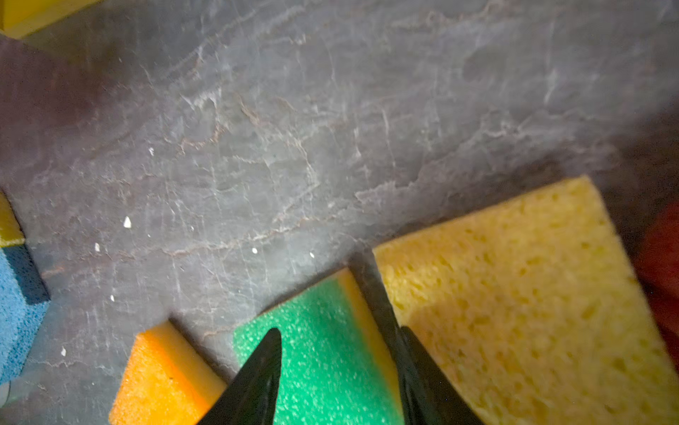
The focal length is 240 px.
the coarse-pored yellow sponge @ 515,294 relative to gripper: Right: 0.06 m / up: 0.02 m / back: 0.00 m.
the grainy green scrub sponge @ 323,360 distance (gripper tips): 0.02 m.
